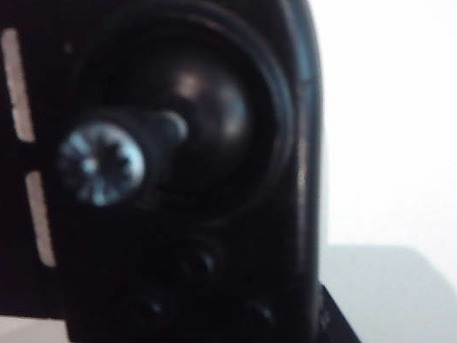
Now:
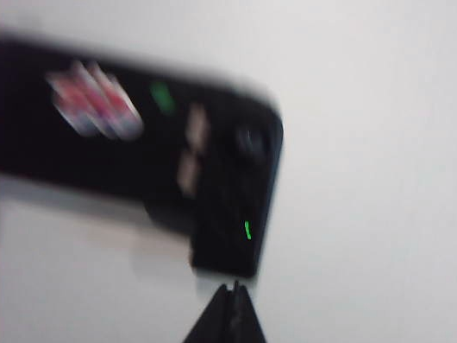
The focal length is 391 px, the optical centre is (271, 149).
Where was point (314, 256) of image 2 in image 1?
[440, 331]
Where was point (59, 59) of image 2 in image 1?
out of view
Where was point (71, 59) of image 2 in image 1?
out of view
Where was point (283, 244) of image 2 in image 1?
[361, 318]
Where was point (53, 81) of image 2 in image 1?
out of view
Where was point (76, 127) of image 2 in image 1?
out of view
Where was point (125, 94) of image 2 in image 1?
out of view
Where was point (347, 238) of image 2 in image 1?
out of view
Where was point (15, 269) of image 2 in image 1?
out of view
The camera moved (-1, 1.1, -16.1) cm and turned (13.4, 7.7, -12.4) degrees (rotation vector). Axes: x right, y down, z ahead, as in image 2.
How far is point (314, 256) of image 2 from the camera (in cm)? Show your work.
Match in image 1: (440, 331)
Lens distortion: small
With the camera's turn undone = (440, 331) rotated by (-13.4, -7.7, 12.4) degrees = (345, 478)
Parallax in y = 478 - 256 = 222 px
Pixels from centre = 478 - 149 = 329 px
Depth = (focal length * move down - pixels from centre * move ahead) / parallax = (391 * 1.1 - 329 * (-16.1)) / 222 = (430.1 - (-5296.9)) / 222 = 5727 / 222 = 25.8 cm
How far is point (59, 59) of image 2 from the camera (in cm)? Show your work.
Match in image 1: out of view, so can't triangulate
Depth by eye: about 22.2 cm
